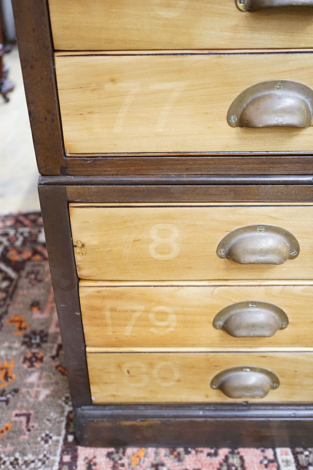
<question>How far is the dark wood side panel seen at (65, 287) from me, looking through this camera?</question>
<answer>0.819 m.</answer>
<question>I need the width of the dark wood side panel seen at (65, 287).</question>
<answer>0.029 m.</answer>
